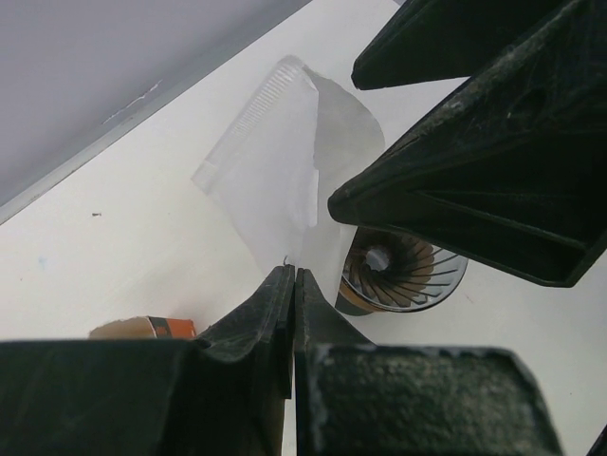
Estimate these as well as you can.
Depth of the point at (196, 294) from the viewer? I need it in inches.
Approx. 18.1 inches.
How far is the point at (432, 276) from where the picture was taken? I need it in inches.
Approx. 11.8 inches.
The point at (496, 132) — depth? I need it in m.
Approx. 0.080 metres.
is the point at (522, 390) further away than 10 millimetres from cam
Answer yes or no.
Yes.
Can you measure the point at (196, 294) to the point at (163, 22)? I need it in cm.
Approx. 35.1 centimetres.
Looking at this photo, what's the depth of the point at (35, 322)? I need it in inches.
Approx. 17.3 inches.
